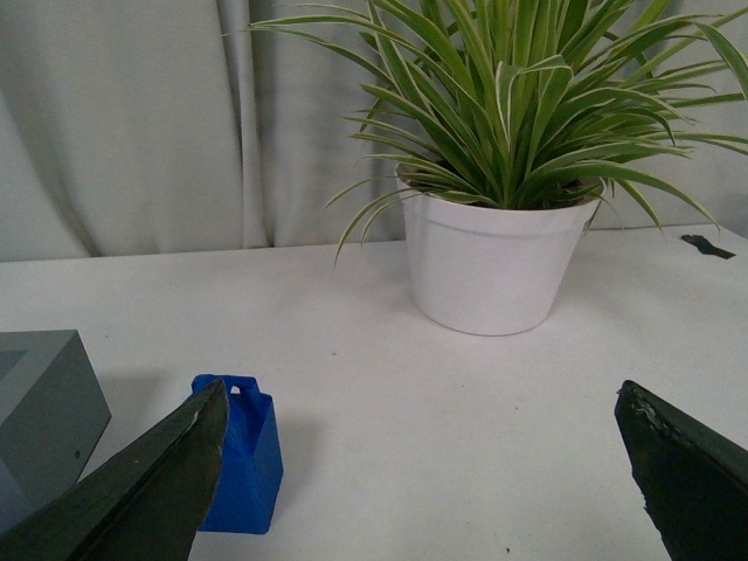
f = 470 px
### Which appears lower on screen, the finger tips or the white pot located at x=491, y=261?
The finger tips

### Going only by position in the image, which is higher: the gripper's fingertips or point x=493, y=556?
The gripper's fingertips

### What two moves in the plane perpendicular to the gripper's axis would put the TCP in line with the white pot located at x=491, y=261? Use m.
0.086 metres to the right; 0.103 metres down

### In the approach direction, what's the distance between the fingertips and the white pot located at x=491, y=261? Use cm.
Approximately 26.3 centimetres

